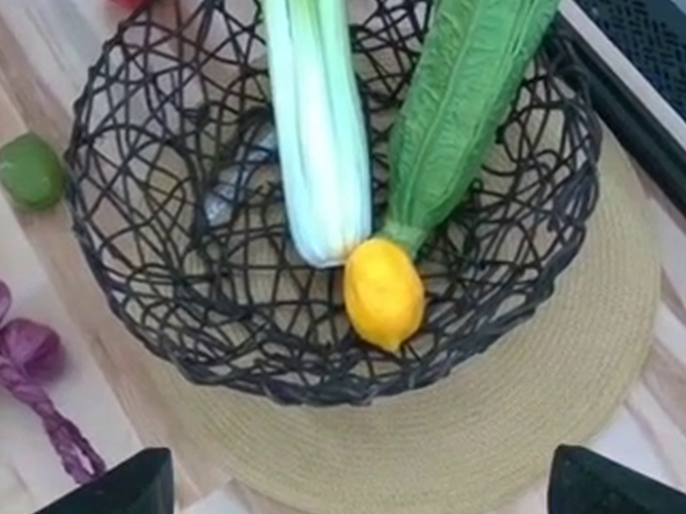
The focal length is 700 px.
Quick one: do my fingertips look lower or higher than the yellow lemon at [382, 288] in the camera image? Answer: lower
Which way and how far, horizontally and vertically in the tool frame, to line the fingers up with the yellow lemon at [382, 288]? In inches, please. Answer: right by 1.7 inches / down by 2.1 inches
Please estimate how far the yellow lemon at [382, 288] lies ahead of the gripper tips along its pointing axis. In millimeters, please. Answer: 322 millimeters
